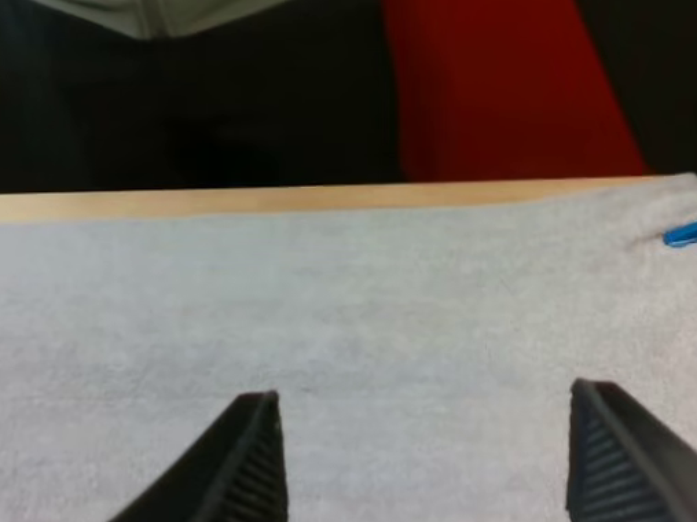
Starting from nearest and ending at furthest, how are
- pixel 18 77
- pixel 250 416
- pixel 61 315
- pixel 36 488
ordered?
1. pixel 250 416
2. pixel 36 488
3. pixel 61 315
4. pixel 18 77

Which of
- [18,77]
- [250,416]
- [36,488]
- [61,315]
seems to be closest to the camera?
[250,416]

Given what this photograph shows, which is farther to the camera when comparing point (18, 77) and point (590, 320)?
point (18, 77)

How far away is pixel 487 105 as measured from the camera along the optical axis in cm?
92.2

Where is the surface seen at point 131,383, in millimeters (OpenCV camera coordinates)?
(-159, 90, 622)

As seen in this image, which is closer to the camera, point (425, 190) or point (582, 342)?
point (582, 342)

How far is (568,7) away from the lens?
85.4 cm

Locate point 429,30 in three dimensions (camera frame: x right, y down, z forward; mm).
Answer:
(84, -237, 863)

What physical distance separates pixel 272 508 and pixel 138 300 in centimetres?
59.0

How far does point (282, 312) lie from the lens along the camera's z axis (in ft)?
2.150

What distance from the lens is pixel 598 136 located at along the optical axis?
0.957 m

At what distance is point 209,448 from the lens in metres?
0.104

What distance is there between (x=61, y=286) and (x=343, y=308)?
0.245 meters

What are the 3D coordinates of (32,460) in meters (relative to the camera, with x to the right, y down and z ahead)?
(-0.216, 0.137, 0.584)

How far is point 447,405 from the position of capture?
56.8 cm

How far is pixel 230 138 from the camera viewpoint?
81.6 centimetres

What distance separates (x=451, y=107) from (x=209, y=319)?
0.405 meters

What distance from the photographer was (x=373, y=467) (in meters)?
0.540

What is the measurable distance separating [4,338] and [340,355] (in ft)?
0.893

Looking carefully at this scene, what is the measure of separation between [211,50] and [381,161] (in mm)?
210

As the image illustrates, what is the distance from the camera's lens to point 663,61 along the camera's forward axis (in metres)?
0.906

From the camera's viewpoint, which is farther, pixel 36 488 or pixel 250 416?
pixel 36 488

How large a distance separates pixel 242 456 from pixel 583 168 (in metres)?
0.937
